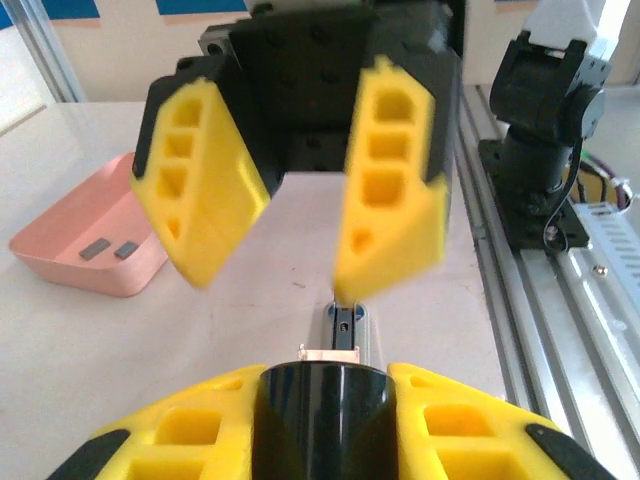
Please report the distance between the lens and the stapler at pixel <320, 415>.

6.8 centimetres

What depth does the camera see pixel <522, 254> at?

35.9 centimetres

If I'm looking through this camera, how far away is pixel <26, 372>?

29.9 centimetres

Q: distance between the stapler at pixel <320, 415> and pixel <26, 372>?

33.1 centimetres

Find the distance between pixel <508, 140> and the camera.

39.2 centimetres

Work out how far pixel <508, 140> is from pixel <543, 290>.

15.6 centimetres

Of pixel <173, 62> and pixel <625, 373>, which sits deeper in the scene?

pixel <173, 62>

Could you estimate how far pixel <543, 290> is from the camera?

32.6 centimetres

